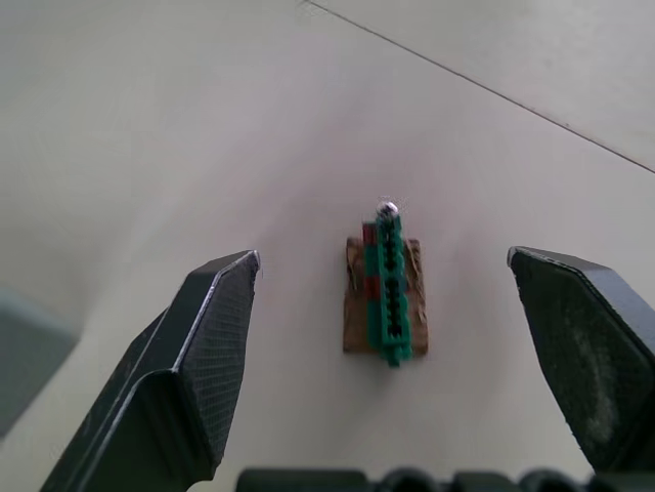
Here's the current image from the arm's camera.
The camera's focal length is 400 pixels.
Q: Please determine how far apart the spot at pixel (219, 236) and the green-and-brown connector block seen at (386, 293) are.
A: 6.0 cm
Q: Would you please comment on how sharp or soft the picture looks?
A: The picture looks somewhat soft and grainy, with little fine detail on the small object in the middle.
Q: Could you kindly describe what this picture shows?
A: Two black gripper fingers are held open above a pale surface, with a small green and brown object lying between them.
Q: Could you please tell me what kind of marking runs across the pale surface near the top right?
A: A thin, dark straight line
